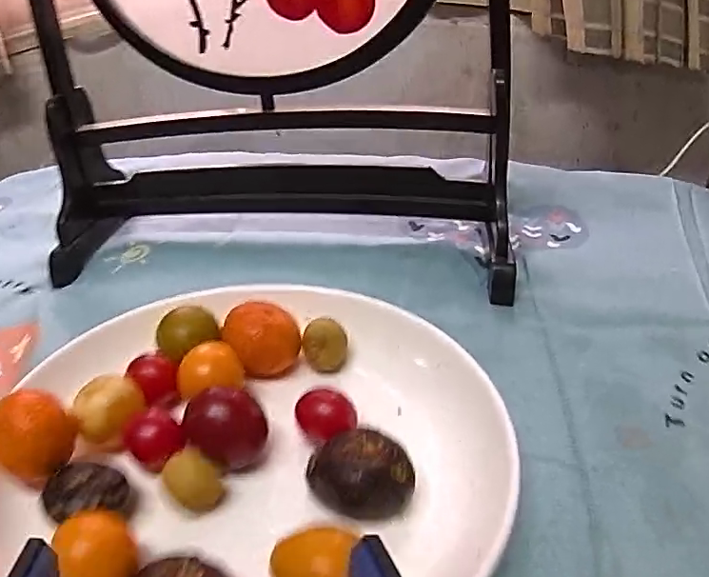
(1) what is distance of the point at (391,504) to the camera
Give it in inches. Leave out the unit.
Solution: 9.2
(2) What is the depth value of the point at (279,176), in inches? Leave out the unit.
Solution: 17.9
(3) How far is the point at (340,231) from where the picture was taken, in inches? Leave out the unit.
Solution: 19.0
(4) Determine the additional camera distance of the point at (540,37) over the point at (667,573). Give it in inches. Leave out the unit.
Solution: 28.0
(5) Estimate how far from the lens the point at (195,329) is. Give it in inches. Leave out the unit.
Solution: 12.4
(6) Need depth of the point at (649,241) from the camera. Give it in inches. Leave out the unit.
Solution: 18.1
